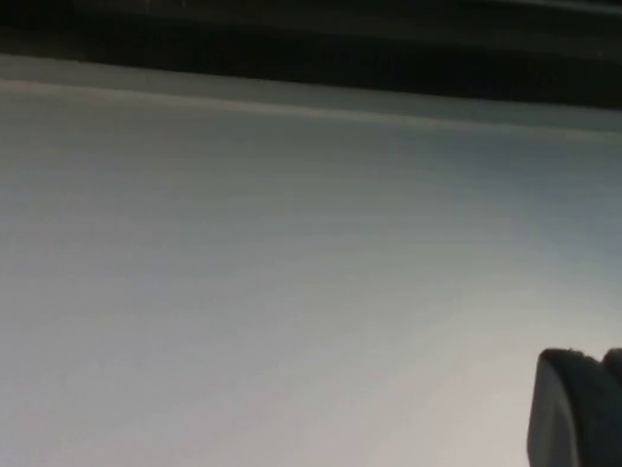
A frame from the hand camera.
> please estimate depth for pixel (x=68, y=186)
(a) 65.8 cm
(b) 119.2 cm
(a) 65.8 cm
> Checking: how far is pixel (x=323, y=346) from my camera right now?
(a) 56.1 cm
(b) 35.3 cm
(a) 56.1 cm
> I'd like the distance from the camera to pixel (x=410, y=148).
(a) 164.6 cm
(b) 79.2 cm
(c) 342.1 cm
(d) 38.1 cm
(b) 79.2 cm
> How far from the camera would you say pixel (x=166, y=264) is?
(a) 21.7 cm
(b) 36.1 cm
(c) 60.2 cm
(c) 60.2 cm
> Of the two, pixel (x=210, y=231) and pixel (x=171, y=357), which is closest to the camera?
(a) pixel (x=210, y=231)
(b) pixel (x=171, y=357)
(b) pixel (x=171, y=357)
